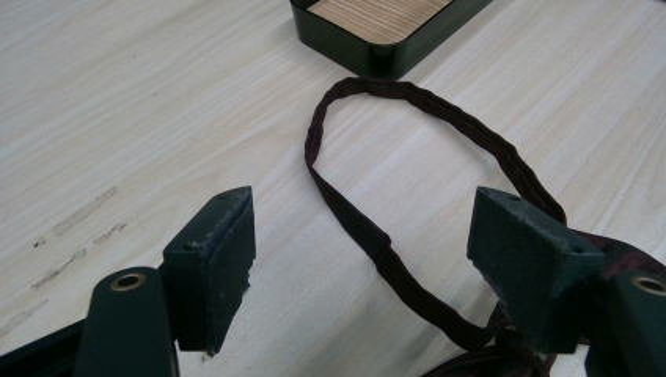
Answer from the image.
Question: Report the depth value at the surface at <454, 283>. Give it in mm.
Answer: 160 mm.

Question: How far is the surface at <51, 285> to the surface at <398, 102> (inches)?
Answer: 8.6 in.

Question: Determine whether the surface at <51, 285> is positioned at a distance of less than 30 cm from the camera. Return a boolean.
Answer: True

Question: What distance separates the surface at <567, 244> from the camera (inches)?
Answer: 2.7 in.

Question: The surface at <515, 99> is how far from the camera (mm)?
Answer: 214 mm.

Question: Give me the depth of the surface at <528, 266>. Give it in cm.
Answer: 7.6 cm.

